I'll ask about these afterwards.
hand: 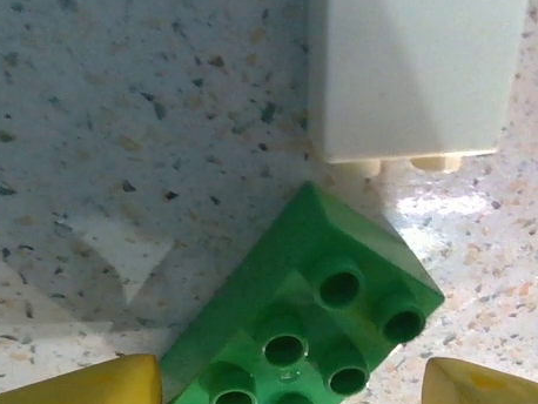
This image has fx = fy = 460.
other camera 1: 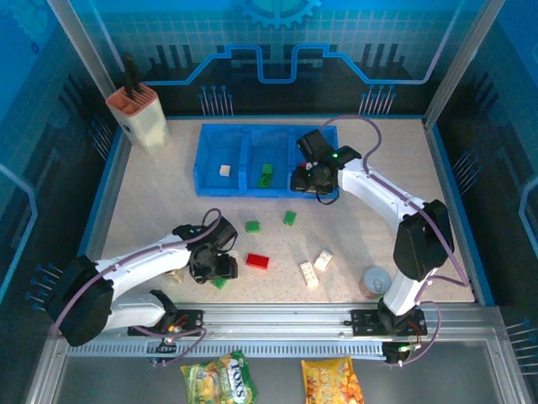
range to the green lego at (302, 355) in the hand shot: 0.085 meters
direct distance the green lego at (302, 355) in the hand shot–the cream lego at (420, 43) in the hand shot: 0.058 meters
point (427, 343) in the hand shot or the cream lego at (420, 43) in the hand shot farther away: point (427, 343) in the hand shot
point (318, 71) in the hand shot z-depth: 0.075 meters
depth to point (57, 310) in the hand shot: 0.101 meters
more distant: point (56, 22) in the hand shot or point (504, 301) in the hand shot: point (504, 301) in the hand shot
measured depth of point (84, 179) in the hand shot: 0.089 meters
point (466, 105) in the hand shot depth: 0.074 meters
